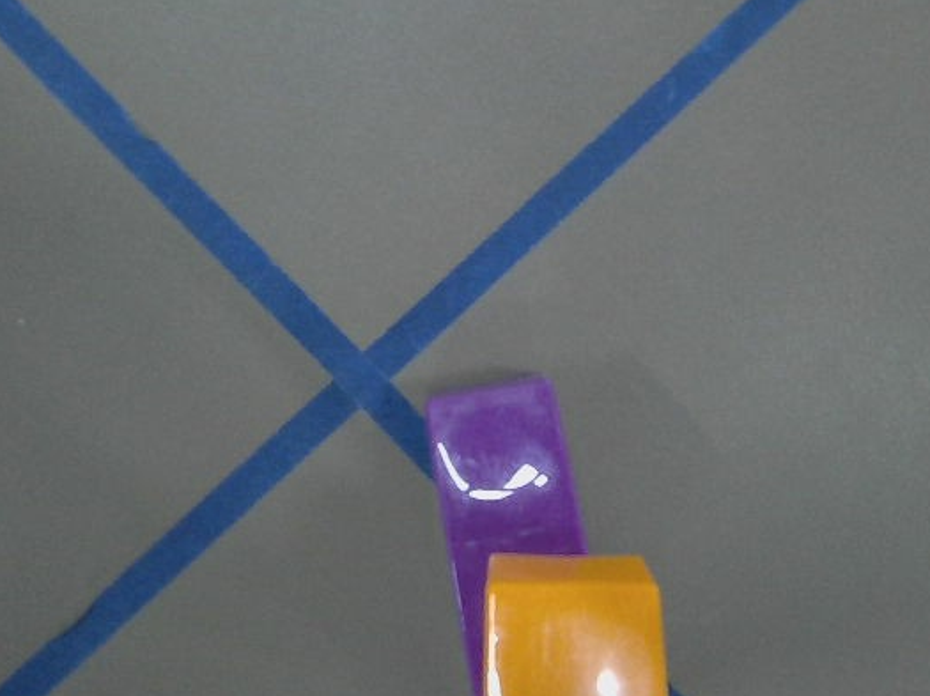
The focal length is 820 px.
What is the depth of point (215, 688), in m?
0.21
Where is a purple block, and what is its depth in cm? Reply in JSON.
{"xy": [500, 461], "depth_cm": 19.3}
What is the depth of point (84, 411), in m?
0.21
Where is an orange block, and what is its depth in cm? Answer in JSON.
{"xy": [576, 679], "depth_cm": 13.8}
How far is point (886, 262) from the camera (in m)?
0.22
